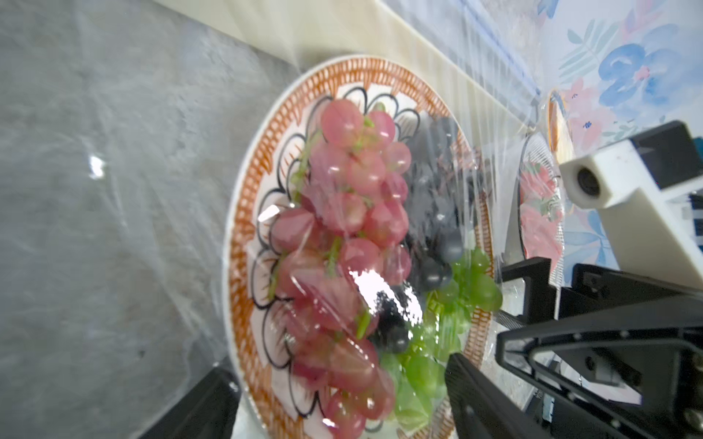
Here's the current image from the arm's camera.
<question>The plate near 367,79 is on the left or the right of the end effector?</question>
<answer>Right!</answer>
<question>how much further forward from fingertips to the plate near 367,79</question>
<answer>2.9 inches in the pointing direction.</answer>
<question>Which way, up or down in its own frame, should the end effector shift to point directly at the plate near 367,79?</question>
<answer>The gripper should go up.</answer>
